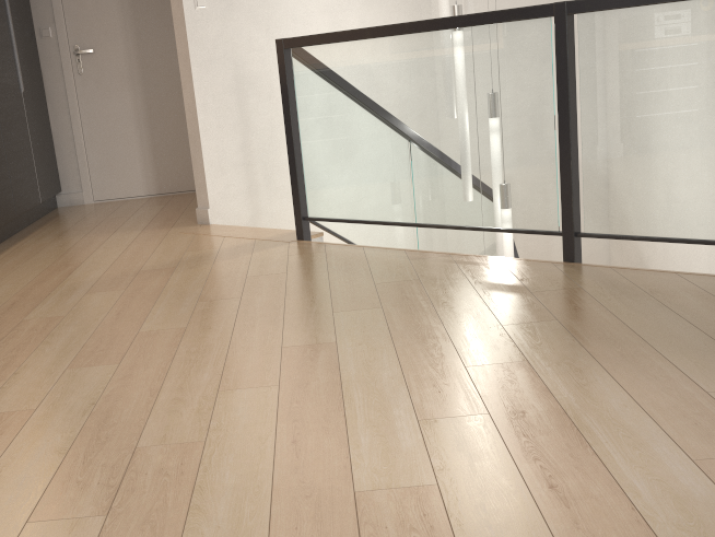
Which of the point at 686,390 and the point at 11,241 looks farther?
the point at 11,241

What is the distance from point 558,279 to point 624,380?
1.13m

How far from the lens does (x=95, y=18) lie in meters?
6.99

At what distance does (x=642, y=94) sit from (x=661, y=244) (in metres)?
2.98

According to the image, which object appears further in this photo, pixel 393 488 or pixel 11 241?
pixel 11 241

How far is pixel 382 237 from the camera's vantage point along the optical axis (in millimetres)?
5453

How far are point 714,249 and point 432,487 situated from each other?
4.01 metres

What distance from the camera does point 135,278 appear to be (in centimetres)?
445

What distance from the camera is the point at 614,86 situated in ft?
12.1

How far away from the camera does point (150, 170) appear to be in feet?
23.8

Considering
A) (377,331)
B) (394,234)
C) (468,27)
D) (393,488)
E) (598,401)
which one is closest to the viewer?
(393,488)

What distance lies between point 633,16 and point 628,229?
775mm

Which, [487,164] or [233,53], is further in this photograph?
[233,53]

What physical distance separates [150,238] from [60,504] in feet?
11.3

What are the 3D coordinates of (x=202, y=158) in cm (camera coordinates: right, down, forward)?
(-91, -65, 567)

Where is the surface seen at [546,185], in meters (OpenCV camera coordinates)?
(0.75, -0.33, 3.98)

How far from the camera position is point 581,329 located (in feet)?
10.1

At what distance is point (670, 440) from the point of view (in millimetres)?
2211

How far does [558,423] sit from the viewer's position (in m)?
2.35

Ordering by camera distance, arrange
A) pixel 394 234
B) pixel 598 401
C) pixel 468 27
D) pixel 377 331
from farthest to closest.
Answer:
1. pixel 394 234
2. pixel 468 27
3. pixel 377 331
4. pixel 598 401

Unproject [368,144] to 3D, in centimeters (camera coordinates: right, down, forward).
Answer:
(5, -57, 456)

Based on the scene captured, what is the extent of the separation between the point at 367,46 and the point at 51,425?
8.11 feet

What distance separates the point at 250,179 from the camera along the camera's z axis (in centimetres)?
596
